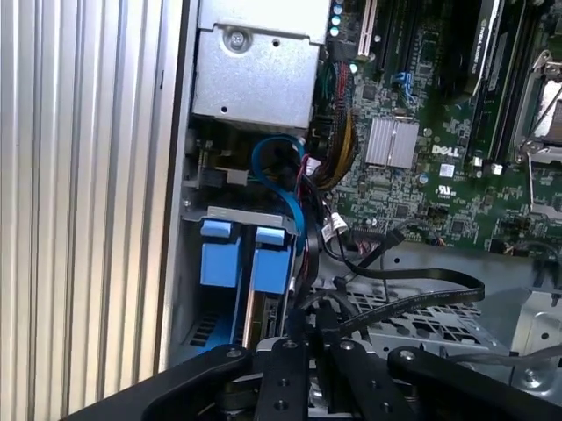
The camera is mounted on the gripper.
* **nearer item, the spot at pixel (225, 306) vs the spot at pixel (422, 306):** the spot at pixel (422, 306)
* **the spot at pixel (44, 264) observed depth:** 14 in
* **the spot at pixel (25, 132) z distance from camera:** 14 in
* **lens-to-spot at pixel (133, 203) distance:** 14 in
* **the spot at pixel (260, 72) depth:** 7 in
